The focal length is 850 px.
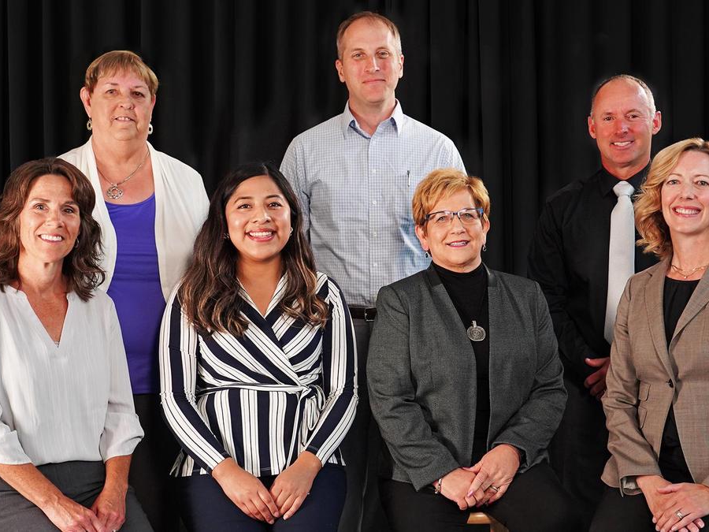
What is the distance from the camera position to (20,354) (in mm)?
2257

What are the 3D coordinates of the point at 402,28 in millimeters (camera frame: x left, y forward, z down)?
(-209, 3705, -1040)

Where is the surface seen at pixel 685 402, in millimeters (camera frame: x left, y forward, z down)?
(-930, 2350, 383)

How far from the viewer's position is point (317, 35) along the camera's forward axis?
3681mm

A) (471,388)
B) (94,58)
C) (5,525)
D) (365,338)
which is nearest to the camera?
(5,525)

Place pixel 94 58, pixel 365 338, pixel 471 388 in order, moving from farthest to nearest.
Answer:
pixel 94 58
pixel 365 338
pixel 471 388

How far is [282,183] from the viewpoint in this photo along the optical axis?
2.74 metres

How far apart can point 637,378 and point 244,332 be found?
1192 mm

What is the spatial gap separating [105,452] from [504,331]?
4.02 ft

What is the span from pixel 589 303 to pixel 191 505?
155 centimetres

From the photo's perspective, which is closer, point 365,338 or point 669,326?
point 669,326

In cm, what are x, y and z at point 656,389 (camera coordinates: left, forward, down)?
(-87, 242, 36)

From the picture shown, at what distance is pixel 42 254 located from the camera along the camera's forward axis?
7.66 feet

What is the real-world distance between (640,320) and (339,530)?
4.73 feet

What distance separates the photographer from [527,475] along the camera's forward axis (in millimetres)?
2511

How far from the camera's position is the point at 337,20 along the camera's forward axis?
3.70 meters

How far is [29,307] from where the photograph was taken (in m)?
2.32

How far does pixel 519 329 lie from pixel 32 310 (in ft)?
4.68

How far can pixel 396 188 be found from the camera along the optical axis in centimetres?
320

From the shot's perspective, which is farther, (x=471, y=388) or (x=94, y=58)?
(x=94, y=58)

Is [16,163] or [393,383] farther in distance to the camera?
[16,163]

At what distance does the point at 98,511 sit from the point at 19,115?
191cm

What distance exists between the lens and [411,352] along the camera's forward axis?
2.59 metres
